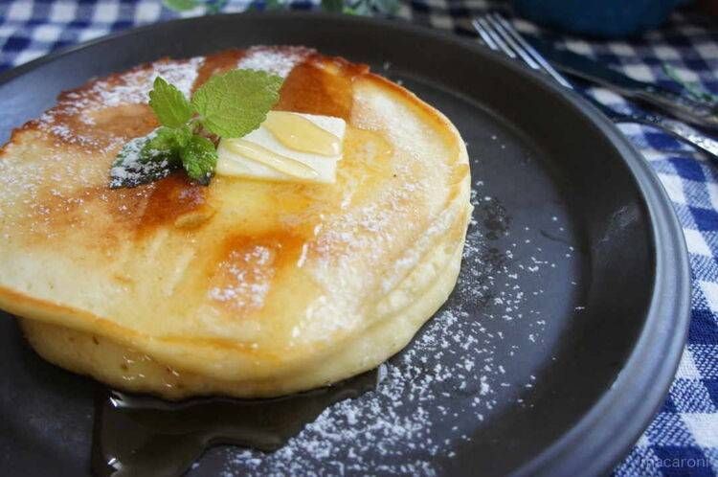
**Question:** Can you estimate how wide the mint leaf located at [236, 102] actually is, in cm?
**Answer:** 2.5 centimeters.

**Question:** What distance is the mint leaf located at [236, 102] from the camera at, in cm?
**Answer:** 28.8 centimeters.

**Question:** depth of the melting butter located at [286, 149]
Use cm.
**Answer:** 28.8 centimeters.

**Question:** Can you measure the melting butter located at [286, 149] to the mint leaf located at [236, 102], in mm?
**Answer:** 20 millimeters.

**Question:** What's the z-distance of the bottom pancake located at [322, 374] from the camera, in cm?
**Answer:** 26.5 centimeters.

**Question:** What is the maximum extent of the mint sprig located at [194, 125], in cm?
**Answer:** 5.6 centimeters.

